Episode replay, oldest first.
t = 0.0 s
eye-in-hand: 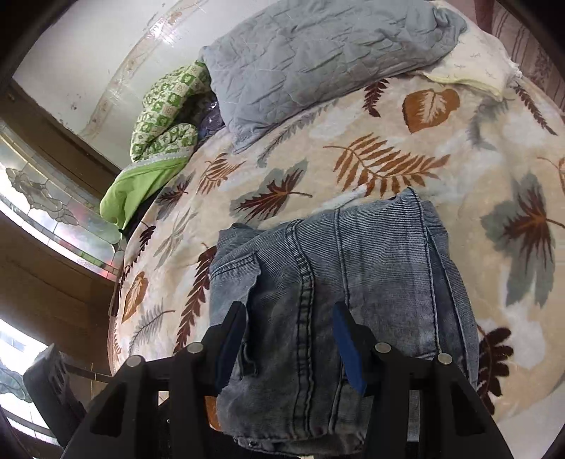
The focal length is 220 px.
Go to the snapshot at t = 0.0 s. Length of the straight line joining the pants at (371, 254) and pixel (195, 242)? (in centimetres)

33.1 cm.

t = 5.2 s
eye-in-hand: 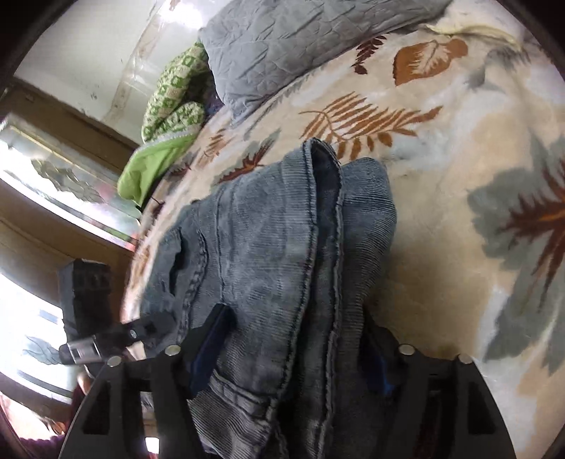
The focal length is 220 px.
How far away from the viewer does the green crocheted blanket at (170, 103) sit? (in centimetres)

50.1 cm.

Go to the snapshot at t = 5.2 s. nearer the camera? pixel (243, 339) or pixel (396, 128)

Pixel (243, 339).

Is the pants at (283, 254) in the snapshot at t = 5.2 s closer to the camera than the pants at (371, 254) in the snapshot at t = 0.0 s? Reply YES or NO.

YES.

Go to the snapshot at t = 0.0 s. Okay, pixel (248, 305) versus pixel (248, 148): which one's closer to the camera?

Pixel (248, 305).

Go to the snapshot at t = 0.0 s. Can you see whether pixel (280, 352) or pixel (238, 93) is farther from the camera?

Pixel (238, 93).

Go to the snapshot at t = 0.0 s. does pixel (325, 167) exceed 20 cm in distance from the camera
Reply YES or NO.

YES.

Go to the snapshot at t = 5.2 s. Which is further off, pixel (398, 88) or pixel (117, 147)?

Pixel (117, 147).

